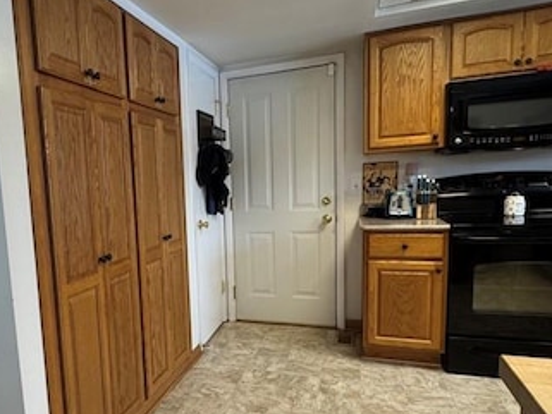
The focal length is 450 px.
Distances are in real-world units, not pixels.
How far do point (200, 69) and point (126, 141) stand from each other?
139 cm

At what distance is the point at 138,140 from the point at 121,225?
48cm

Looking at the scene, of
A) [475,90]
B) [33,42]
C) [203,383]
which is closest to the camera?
[33,42]

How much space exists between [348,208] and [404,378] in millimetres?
1300

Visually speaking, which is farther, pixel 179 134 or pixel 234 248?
pixel 234 248

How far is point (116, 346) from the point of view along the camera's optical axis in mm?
1928

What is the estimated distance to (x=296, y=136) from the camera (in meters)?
3.69

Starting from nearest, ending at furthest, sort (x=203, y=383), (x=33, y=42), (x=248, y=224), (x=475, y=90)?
1. (x=33, y=42)
2. (x=203, y=383)
3. (x=475, y=90)
4. (x=248, y=224)

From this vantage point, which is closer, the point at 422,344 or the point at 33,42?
the point at 33,42

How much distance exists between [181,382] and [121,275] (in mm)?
1016

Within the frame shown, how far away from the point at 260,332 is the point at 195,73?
80.7 inches

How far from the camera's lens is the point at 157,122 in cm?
248

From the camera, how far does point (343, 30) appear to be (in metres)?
3.14

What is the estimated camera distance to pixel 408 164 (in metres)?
3.56

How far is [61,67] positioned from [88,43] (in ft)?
0.84

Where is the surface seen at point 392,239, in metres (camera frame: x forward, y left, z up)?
(3.03, -0.67, -0.22)

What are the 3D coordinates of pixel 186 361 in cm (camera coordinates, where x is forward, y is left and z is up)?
(280, 59, -101)

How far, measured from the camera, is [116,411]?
1897mm

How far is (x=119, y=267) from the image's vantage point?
198cm

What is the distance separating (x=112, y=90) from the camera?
1.99 metres

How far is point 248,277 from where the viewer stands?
3842 mm

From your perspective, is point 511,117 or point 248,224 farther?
point 248,224

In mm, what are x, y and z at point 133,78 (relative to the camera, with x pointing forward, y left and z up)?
(2192, 726, 643)
